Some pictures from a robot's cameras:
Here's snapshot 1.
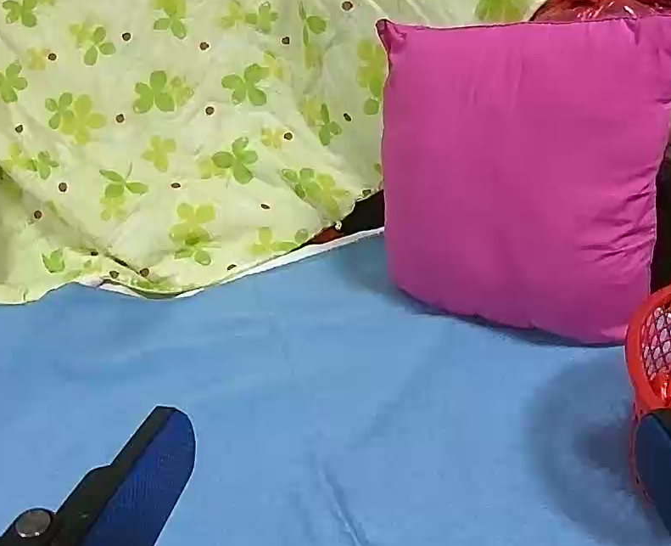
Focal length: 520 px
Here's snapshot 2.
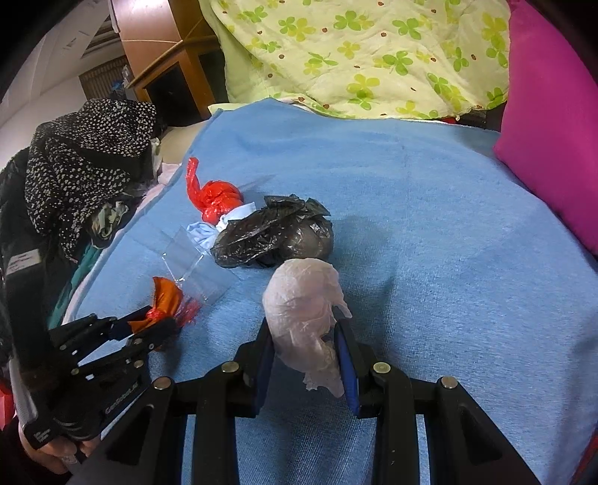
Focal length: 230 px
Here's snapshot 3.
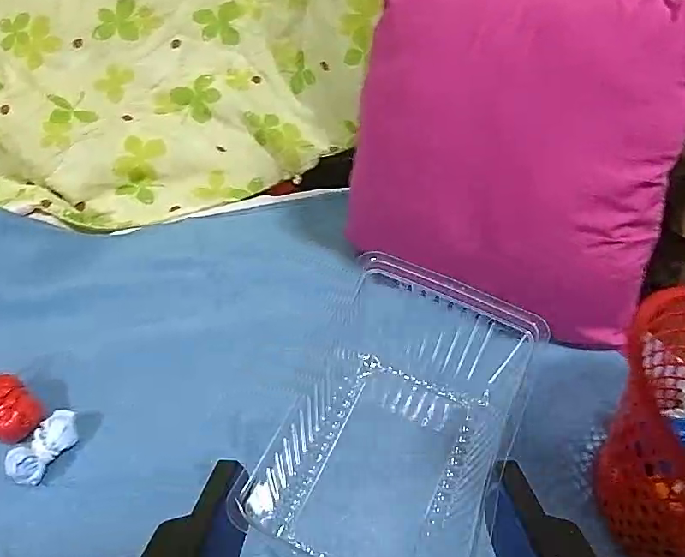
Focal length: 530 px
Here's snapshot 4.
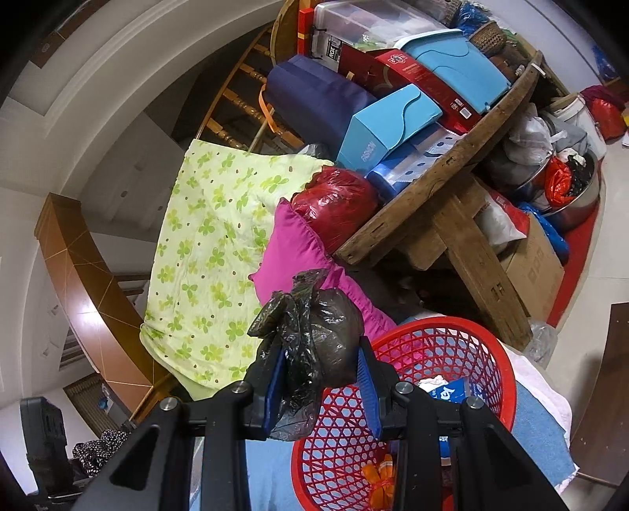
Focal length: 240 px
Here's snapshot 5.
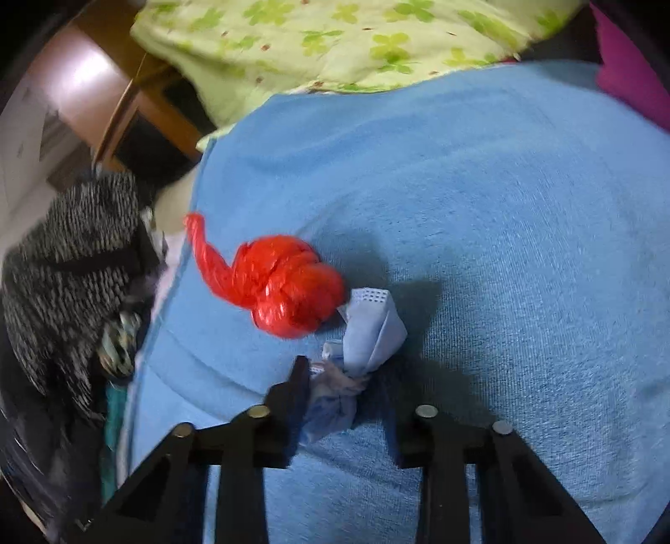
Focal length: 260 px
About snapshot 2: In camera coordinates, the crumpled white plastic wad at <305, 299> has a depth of 10 cm.
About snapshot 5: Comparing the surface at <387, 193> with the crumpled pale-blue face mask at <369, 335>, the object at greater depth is the surface at <387, 193>.
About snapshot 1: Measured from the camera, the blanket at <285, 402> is 60 cm away.
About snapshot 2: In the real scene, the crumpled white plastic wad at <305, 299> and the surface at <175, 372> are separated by 15 cm, point to point.
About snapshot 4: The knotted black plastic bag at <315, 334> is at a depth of 11 cm.
